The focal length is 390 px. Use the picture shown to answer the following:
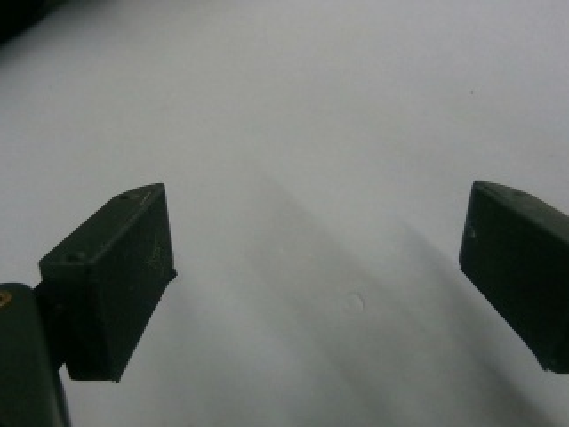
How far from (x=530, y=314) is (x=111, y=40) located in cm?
23.1

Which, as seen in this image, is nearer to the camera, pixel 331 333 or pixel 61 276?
pixel 61 276

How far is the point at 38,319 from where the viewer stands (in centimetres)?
6.0

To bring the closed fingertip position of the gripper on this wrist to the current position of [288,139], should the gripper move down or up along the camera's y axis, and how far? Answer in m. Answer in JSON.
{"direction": "up", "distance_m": 0.036}

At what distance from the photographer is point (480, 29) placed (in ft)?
0.51

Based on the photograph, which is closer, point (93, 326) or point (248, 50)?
point (93, 326)

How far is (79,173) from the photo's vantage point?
17.2 centimetres

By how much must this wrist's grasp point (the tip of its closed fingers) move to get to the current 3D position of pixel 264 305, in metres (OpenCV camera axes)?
(-0.017, 0.023, 0.013)

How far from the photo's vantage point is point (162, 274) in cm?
9.6

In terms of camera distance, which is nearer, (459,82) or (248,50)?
(459,82)

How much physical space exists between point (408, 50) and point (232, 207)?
9.7cm

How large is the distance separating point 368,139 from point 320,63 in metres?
0.05

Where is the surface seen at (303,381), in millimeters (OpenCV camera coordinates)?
(5, 49, 112)

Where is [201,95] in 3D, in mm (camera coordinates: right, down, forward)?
(-37, -54, 176)

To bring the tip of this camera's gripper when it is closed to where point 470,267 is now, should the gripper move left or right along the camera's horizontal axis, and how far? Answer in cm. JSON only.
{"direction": "right", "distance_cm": 3.6}

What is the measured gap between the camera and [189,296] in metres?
0.13

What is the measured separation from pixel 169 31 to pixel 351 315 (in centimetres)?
17.4

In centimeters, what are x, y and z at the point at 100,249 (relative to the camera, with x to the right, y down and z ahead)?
(-3.3, 0.6, 6.9)

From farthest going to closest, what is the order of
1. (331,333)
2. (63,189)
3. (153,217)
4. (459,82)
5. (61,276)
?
(63,189)
(459,82)
(331,333)
(153,217)
(61,276)

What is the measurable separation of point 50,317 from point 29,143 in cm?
16.0

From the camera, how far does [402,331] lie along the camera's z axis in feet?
0.36

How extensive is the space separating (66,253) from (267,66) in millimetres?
133

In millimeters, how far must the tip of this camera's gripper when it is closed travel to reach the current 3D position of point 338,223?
21

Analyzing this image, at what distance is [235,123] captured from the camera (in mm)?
163

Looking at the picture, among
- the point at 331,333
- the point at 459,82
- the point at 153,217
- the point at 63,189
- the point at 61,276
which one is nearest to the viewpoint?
the point at 61,276

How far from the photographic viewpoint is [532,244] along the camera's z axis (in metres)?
0.07

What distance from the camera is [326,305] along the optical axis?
12.0 centimetres
